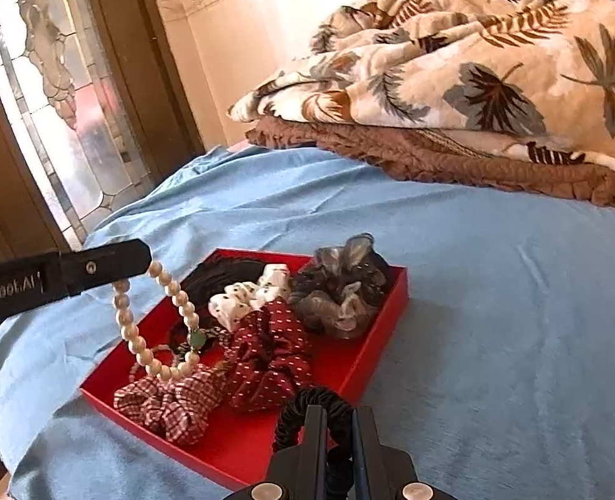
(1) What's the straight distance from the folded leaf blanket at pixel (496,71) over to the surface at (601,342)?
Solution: My estimate is 37.7cm.
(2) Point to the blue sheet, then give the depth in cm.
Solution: (590,385), 22.6cm
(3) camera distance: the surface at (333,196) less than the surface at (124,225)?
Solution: Yes
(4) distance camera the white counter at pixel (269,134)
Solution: The camera can't see the white counter from here.
